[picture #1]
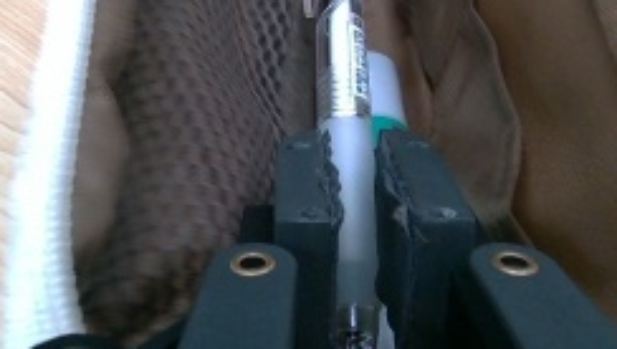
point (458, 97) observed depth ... 0.148 m
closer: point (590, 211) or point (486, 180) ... point (590, 211)
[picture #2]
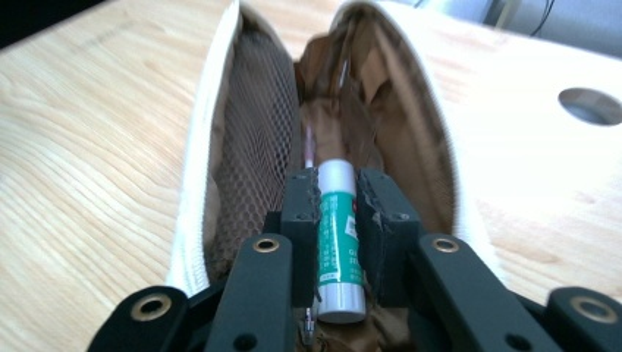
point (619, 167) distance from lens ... 0.229 m
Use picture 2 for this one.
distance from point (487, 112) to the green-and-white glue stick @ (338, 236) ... 0.188 m
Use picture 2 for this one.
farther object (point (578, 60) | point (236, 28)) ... point (578, 60)
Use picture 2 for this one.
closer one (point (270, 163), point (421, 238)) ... point (421, 238)
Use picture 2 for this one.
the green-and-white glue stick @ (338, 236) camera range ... 0.174 m
